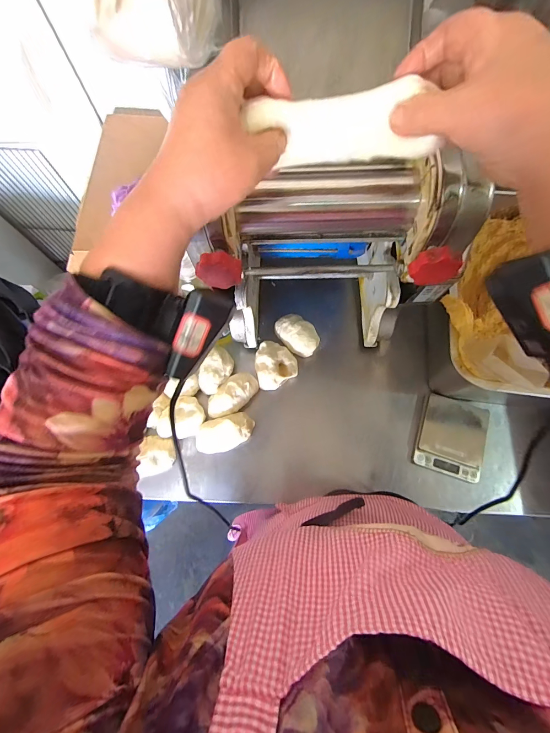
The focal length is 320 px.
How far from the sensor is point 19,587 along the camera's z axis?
0.159 meters

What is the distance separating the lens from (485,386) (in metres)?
0.420

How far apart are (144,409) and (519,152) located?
28.6cm

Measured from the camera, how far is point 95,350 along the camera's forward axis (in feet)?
0.625

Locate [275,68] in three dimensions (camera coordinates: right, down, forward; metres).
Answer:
(0.001, -0.201, 0.213)

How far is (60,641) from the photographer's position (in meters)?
0.148

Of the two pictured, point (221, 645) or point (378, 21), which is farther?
point (378, 21)

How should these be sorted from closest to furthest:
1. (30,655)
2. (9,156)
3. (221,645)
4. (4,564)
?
1. (30,655)
2. (4,564)
3. (221,645)
4. (9,156)

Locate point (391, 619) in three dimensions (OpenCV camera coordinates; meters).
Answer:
(0.064, 0.139, 0.174)

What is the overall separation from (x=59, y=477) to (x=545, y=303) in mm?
313

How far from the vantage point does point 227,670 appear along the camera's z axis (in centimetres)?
17.4

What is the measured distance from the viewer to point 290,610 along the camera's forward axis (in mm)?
209

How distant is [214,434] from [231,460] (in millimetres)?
55

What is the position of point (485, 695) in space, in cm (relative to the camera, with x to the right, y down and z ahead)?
(10.6, 16.6, 15.9)

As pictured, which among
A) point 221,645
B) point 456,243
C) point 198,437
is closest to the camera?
point 221,645

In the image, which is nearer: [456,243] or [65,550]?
[65,550]

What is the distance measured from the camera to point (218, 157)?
196 mm

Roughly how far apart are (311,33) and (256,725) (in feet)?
1.813

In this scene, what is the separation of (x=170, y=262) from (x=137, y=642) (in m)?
0.224

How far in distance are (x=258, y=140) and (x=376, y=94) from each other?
3.73 inches

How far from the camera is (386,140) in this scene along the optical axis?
241mm

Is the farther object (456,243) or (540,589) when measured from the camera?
(456,243)

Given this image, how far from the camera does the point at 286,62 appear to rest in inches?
13.16
